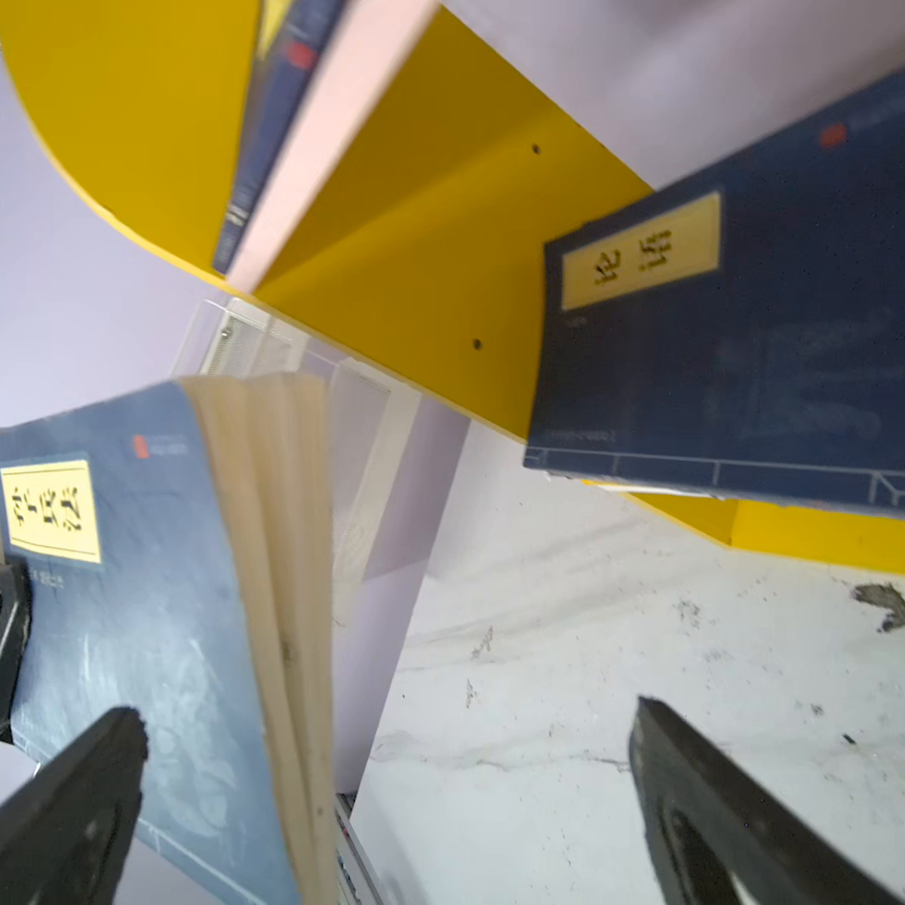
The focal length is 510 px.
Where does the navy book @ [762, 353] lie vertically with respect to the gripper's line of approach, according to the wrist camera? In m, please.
Up by 0.027 m.
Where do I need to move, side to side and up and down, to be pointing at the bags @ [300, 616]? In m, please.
Not in view.
